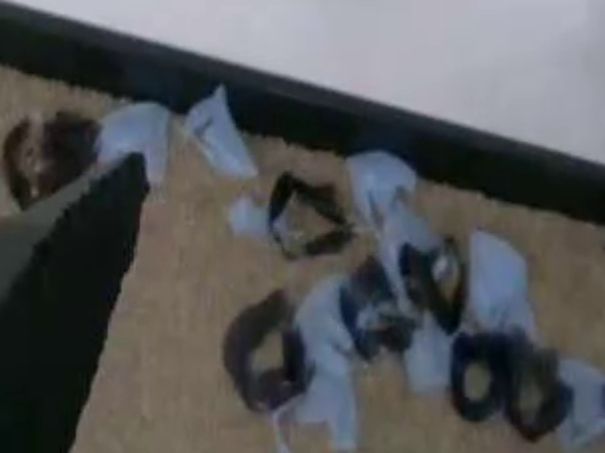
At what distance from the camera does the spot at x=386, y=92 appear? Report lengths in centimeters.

Approx. 44.9cm

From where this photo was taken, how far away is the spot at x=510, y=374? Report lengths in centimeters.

Approx. 44.2cm

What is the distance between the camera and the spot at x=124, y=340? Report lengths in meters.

Approx. 0.424m

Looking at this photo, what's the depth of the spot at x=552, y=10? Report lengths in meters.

Approx. 0.377m

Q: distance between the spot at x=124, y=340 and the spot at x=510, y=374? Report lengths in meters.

Approx. 0.257m

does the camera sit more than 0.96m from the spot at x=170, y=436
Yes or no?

No

